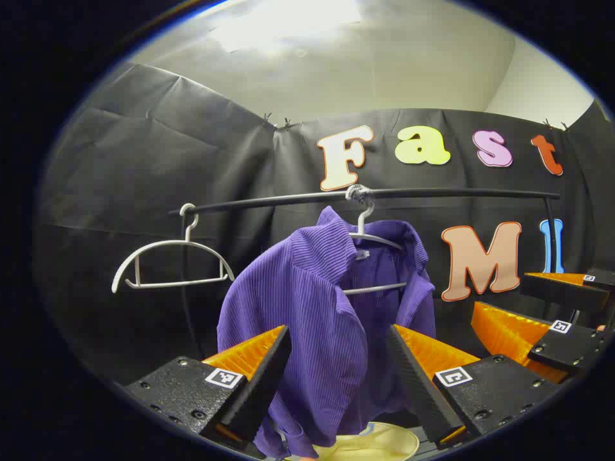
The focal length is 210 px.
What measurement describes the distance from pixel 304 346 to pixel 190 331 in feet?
1.04

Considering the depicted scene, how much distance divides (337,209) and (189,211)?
1.737ft

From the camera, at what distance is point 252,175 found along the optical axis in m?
0.84

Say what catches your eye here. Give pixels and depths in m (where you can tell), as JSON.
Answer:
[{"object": "purple ribbed shirt", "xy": [313, 307], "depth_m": 0.202}, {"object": "empty white hanger", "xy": [170, 263]}, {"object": "black rail", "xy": [441, 193], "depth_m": 0.271}, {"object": "pale yellow hamper", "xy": [371, 443]}]

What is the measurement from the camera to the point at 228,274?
1.681 feet

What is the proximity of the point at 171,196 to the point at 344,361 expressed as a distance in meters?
0.59

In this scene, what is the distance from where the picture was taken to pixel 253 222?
0.80 meters

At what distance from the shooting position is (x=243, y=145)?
808 mm

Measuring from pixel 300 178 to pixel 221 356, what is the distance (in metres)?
0.88

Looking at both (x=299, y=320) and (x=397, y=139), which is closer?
(x=299, y=320)

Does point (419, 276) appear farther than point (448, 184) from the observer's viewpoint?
No

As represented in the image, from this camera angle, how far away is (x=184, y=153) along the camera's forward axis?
1.744 ft

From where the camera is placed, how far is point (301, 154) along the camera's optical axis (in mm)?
939

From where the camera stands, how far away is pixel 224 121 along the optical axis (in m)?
0.70

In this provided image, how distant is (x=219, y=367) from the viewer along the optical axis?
0.07m

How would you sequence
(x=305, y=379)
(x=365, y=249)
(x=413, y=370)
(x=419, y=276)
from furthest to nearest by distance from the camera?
(x=365, y=249), (x=419, y=276), (x=305, y=379), (x=413, y=370)

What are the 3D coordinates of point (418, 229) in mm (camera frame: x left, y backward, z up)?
(-346, -578, 5)

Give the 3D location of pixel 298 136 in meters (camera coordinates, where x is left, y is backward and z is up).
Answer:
(0.066, -0.988, 0.564)
